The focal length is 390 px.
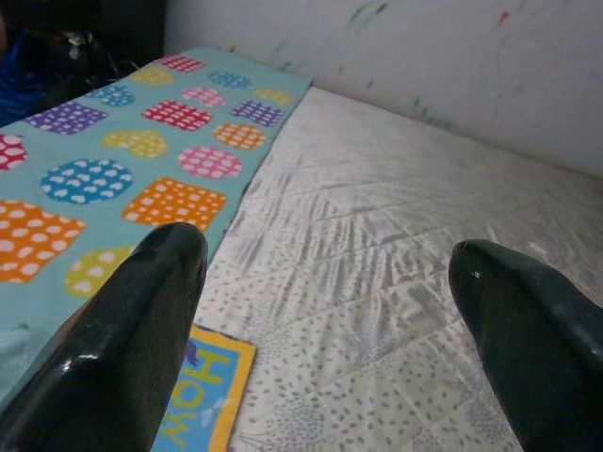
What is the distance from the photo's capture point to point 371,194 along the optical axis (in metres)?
0.839

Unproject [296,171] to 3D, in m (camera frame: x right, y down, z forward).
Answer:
(-0.019, -0.119, 0.831)

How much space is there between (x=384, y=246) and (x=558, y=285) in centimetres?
63.7

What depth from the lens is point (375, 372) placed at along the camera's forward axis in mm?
481

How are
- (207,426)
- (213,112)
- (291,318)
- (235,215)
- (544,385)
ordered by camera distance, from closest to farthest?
(544,385) → (207,426) → (291,318) → (235,215) → (213,112)

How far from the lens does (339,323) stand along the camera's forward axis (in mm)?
529

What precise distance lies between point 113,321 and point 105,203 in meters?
0.602

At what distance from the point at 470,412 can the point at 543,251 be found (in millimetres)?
523

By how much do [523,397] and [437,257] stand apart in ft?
2.223

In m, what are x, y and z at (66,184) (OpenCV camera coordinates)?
(-0.375, -0.068, 0.604)

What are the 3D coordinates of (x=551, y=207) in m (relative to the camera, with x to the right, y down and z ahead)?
(0.677, -0.055, 1.057)

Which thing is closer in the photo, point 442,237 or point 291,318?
point 291,318

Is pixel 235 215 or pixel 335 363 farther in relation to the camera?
pixel 235 215

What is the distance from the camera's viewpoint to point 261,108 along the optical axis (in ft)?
3.413

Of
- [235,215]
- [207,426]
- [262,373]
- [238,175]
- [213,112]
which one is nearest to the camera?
[207,426]

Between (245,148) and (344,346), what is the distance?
0.509 metres

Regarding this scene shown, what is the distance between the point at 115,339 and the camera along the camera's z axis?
0.192 feet

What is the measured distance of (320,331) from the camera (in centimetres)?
51.0

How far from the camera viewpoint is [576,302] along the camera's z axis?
0.219 feet

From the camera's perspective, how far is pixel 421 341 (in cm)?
54.2

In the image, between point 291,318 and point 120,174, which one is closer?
point 291,318

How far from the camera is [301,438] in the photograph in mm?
396

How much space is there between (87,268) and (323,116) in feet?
2.686
